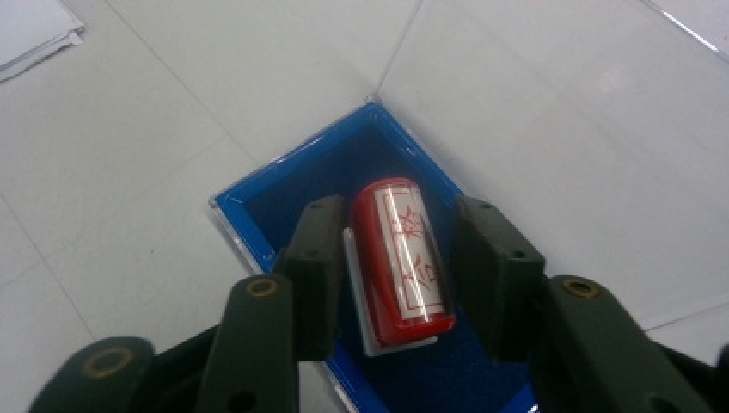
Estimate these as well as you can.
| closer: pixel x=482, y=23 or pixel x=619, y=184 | Pixel x=619, y=184 |
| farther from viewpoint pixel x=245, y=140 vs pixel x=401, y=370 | Pixel x=245, y=140 |
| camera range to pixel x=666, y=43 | 21.6cm |
